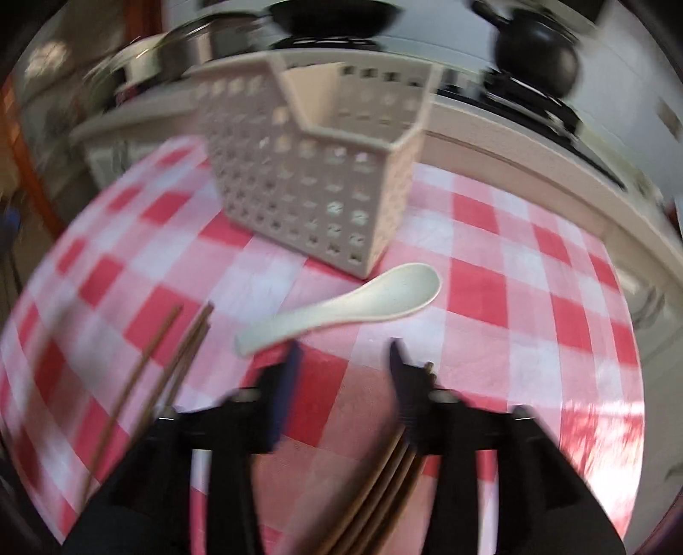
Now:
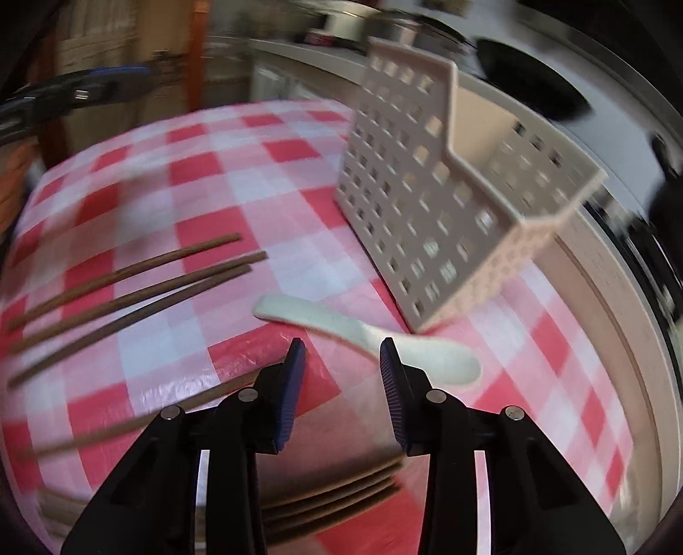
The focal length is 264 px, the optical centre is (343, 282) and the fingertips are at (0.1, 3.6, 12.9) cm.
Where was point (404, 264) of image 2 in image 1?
[322, 233]
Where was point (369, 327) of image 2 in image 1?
[331, 301]
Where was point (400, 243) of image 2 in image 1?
[309, 220]
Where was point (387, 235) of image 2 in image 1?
[293, 221]
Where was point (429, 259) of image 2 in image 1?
[338, 217]
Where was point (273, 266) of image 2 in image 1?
[223, 308]
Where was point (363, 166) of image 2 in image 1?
[239, 179]
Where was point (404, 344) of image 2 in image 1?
[366, 293]
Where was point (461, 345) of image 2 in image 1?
[406, 264]
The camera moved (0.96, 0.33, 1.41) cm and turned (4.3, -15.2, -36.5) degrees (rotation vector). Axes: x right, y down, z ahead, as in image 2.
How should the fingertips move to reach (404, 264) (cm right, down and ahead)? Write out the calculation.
Match in image 1: (322, 233)
Lens distortion: too large to triangulate
Estimated depth ~ 16.0 cm
Right of the camera = (x - centre x) * depth / focal length = (404 - 343) * 16.0 / 264 = 3.7 cm
Down from the camera = (y - centre y) * depth / focal length = (264 - 282) * 16.0 / 264 = -1.1 cm
Offset = (right, down, depth) - fingertips = (3.7, -1.1, 16.0) - (0.1, 3.6, 12.9) = (3.6, -4.7, 3.1) cm
Between the fingers? no
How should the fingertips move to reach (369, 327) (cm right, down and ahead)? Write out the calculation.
Match in image 1: (331, 301)
Lens distortion: small
Without the rotation = (331, 301) rotated by (-4.3, 15.2, 36.5) degrees = (382, 331)
Shift in x = 382 - 369 = 13 px
Pixels from centre = 382 - 343 = 39 px
Depth = (focal length * move right - pixels from centre * move ahead) / shift = (264 * 0.96 - 39 * 1.41) / 13 = (253.44 - 54.99) / 13 = 198.45 / 13 = 15.3 cm
Right of the camera = (x - centre x) * depth / focal length = (369 - 343) * 15.3 / 264 = 1.5 cm
Down from the camera = (y - centre y) * depth / focal length = (327 - 282) * 15.3 / 264 = 2.6 cm
Offset = (right, down, depth) - fingertips = (1.5, 2.6, 15.3) - (0.1, 3.6, 12.9) = (1.4, -1.0, 2.4) cm
Between the fingers? no
